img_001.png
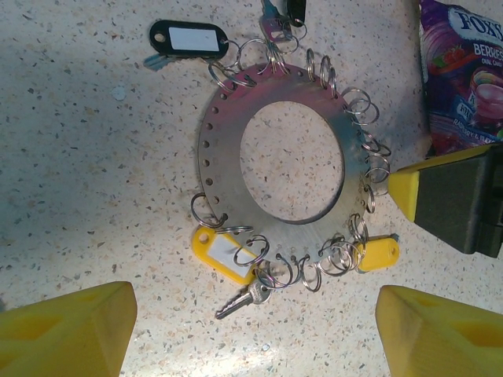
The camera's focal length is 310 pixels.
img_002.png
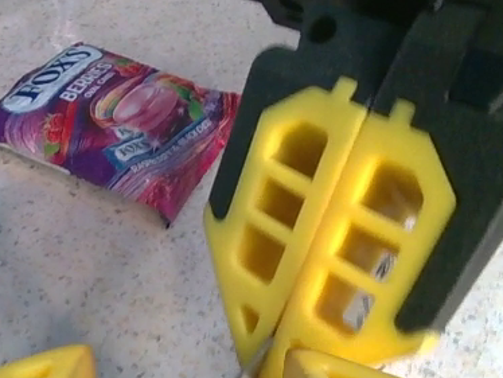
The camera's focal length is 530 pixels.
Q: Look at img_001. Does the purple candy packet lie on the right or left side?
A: right
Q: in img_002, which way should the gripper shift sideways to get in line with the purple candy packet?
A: left
